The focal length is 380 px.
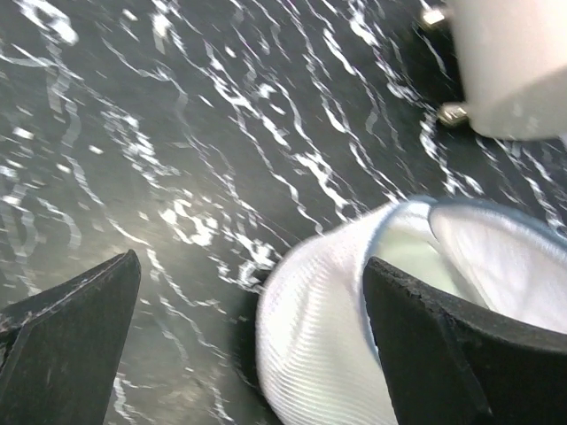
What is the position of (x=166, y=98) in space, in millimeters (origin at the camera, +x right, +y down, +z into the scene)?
(-97, -94, 311)

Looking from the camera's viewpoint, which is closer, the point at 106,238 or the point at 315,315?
the point at 315,315

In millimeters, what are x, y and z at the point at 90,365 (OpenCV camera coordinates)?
(-54, 43, 102)

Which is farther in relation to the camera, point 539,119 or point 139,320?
point 539,119

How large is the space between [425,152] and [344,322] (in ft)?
0.901

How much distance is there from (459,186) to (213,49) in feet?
1.007

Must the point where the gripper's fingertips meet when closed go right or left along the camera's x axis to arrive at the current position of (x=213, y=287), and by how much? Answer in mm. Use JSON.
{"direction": "left", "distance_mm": 40}

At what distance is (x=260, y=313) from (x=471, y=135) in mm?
367

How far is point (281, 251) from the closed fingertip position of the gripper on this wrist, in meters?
0.180

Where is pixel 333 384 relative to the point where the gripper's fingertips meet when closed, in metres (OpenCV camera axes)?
(0.044, 0.085, 0.086)

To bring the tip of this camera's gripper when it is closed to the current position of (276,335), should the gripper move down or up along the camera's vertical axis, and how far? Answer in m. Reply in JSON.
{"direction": "down", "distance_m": 0.061}

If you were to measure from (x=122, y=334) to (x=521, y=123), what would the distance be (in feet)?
1.499

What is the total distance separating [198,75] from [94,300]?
0.268 m

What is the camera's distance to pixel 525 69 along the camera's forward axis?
34.2cm

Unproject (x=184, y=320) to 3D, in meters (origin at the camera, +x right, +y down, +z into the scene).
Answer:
(-0.073, 0.080, 0.278)

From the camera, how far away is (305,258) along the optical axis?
0.863 ft

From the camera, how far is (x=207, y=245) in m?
0.299

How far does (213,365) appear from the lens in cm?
28.0

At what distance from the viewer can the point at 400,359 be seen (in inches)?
4.34

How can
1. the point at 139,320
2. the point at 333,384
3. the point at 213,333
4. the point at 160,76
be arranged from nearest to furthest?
the point at 333,384 < the point at 139,320 < the point at 213,333 < the point at 160,76

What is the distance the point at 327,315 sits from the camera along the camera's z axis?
23.7 centimetres

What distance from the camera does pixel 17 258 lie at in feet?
0.776

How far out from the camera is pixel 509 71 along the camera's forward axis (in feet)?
1.166

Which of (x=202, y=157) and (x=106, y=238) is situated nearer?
(x=106, y=238)

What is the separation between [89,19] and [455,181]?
0.402 m

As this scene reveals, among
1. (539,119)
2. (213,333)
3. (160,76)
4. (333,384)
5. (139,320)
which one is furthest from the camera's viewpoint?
(539,119)

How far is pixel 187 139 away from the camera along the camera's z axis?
0.311 meters
